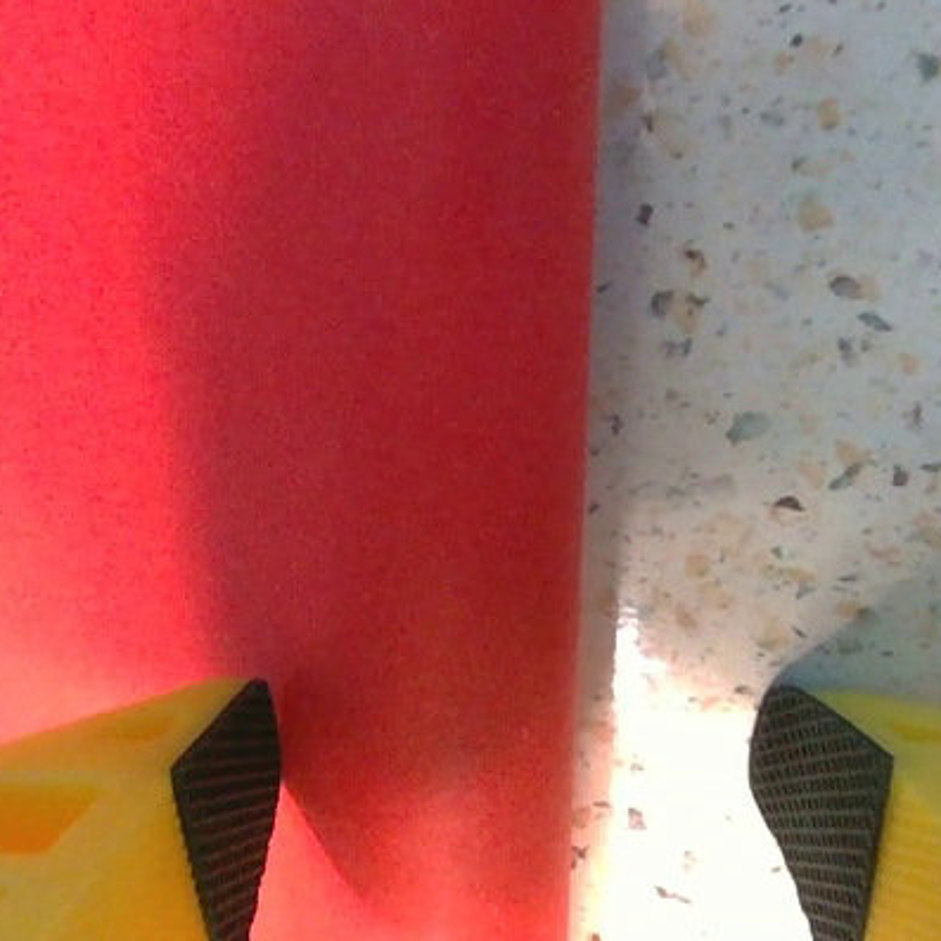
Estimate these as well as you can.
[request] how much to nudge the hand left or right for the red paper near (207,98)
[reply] Left: 3.1cm
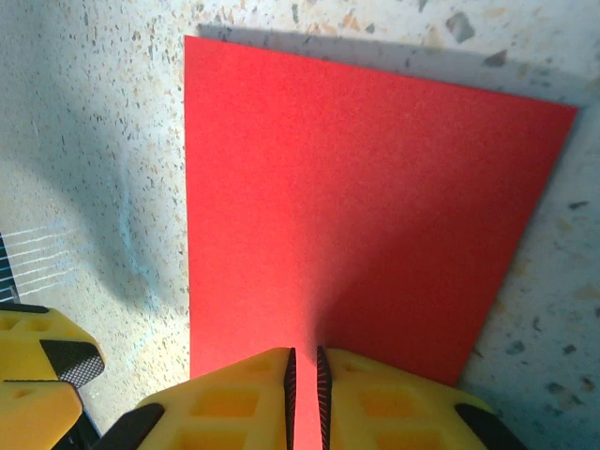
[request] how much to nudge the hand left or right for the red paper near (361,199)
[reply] Right: 1.1cm
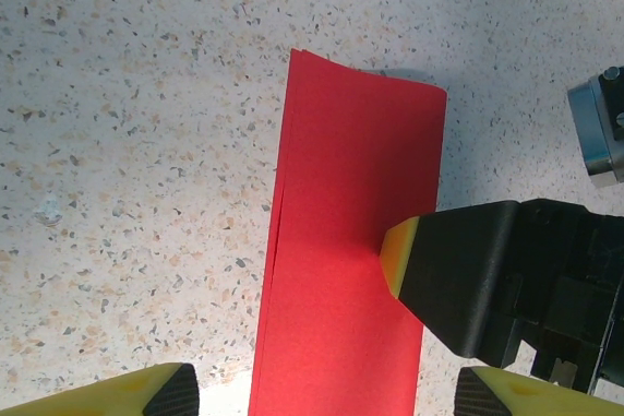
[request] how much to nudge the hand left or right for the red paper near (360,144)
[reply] Right: 1.6cm
